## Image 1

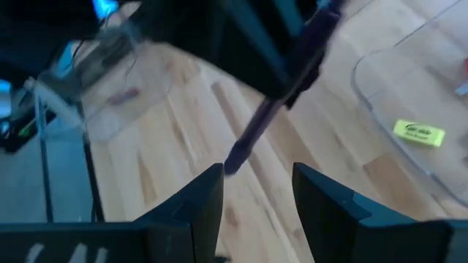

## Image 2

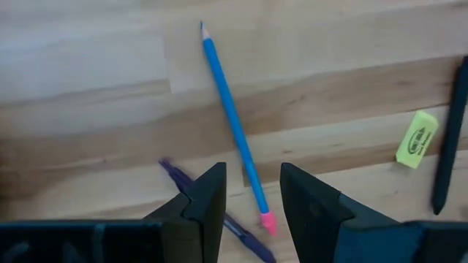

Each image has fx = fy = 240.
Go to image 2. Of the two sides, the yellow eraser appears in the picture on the right.
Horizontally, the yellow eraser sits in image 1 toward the right.
